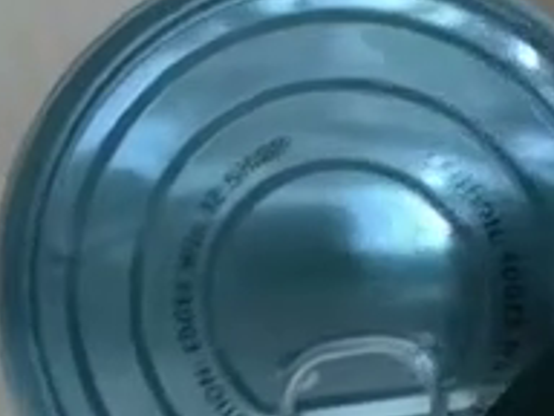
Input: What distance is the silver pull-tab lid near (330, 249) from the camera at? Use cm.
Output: About 12.7 centimeters
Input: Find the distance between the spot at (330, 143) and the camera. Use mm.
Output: About 126 millimeters
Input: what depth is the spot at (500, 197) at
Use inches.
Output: About 4.8 inches
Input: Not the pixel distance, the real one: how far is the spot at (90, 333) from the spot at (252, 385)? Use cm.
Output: About 2.3 centimeters
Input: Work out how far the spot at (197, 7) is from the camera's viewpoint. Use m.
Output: About 0.131 meters
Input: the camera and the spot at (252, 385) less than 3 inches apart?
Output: No
